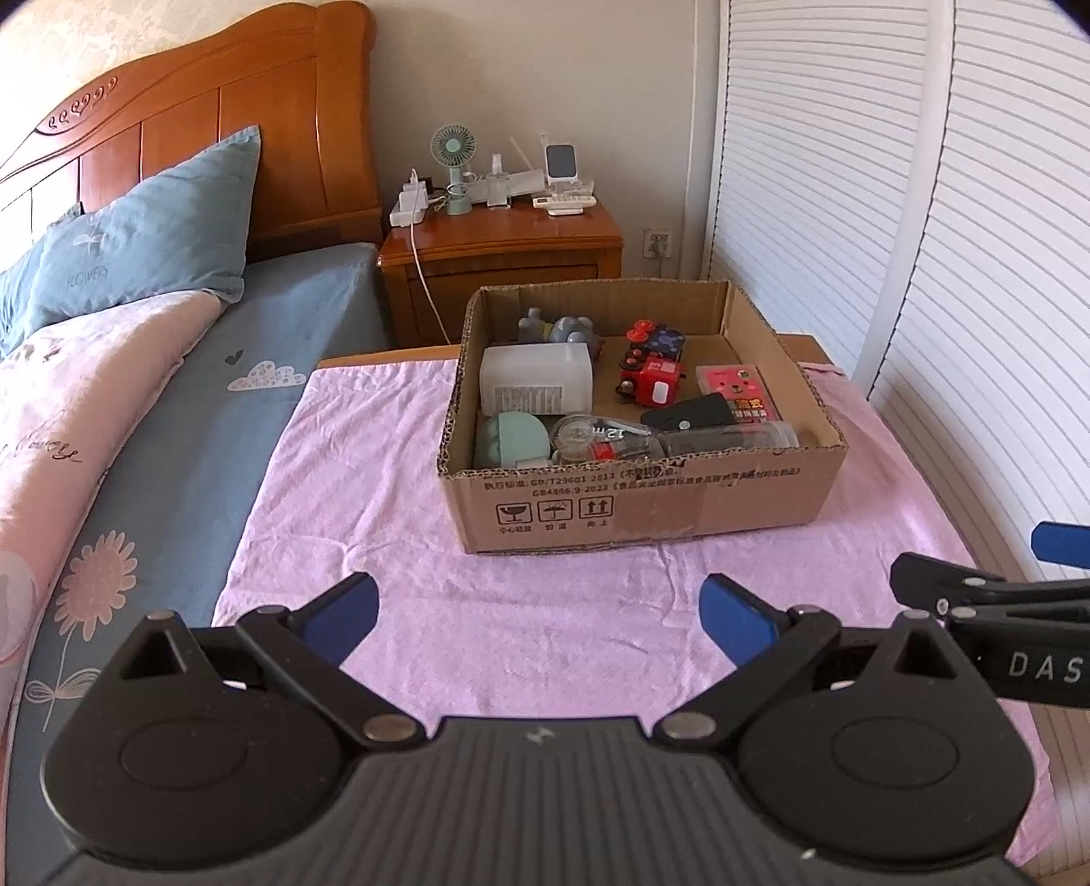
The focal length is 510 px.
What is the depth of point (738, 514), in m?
0.307
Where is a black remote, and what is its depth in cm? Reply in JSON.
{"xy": [689, 411], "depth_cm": 37.1}
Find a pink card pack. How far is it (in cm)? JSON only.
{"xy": [740, 392], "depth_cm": 38.6}
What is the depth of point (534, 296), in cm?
45.6
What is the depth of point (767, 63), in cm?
72.8
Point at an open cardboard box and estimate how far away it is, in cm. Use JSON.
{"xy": [648, 505], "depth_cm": 29.7}
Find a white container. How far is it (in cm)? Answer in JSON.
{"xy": [535, 386], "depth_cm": 36.5}
